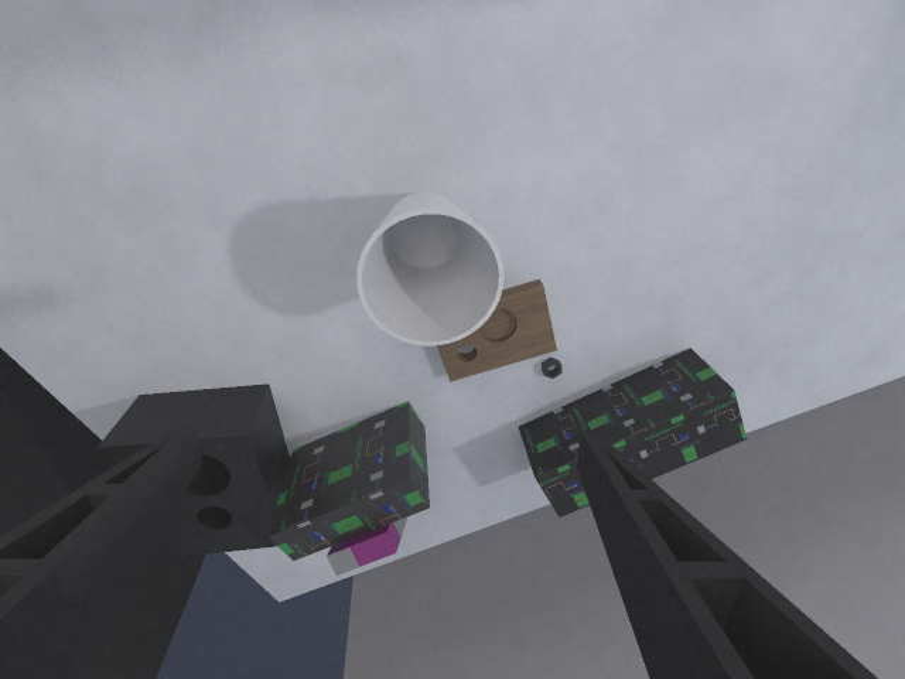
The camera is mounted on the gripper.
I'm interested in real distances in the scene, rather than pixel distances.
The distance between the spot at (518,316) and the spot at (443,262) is 76 millimeters.
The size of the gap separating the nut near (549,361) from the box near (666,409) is 41 millimeters.
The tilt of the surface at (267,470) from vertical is 1°.
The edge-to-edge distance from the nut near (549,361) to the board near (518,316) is 14 millimeters.
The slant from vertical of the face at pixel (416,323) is 8°.
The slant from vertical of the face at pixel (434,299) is 8°.
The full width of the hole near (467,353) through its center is 17 millimeters.
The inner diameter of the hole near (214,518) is 28 millimeters.
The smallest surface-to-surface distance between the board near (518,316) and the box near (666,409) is 70 millimeters.
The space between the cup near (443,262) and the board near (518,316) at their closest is 33 millimeters.
